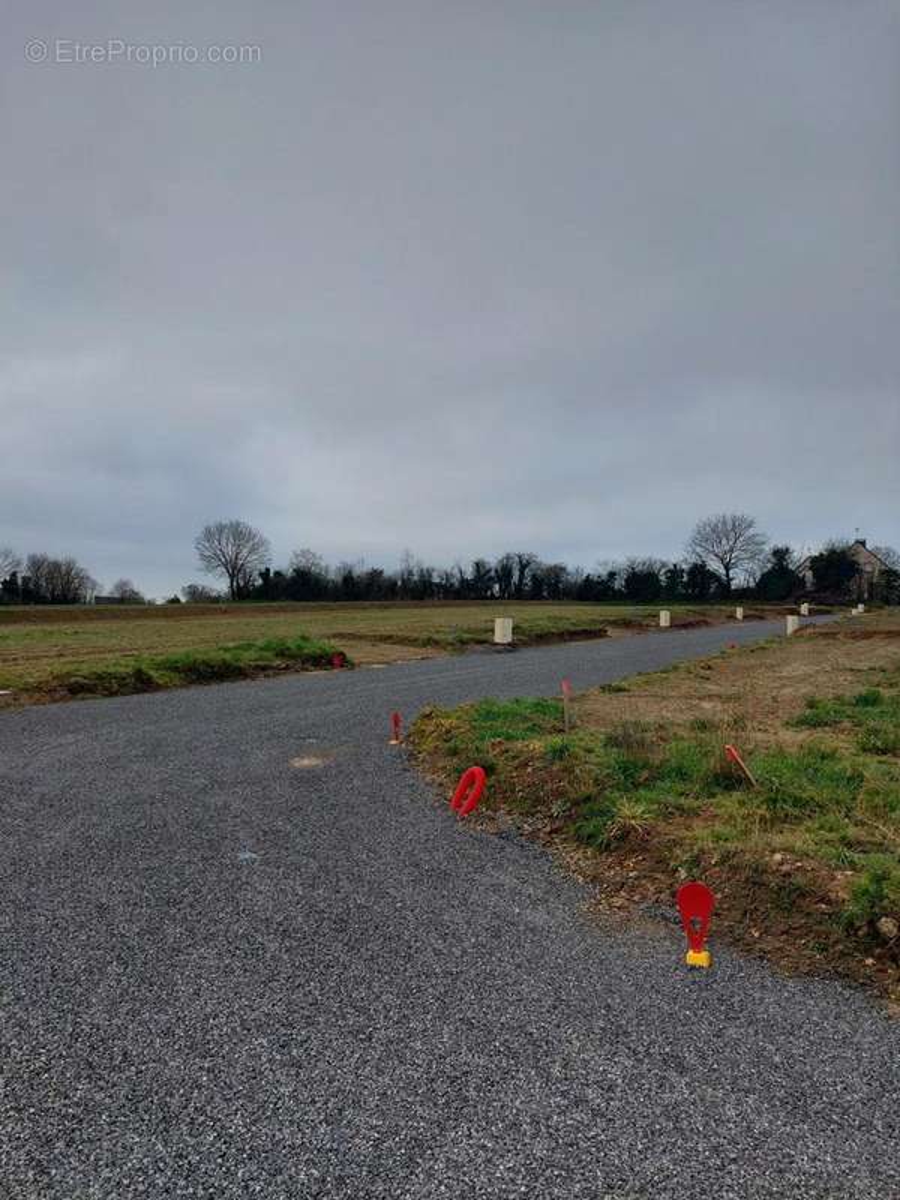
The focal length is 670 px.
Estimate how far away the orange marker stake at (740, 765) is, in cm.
578.9
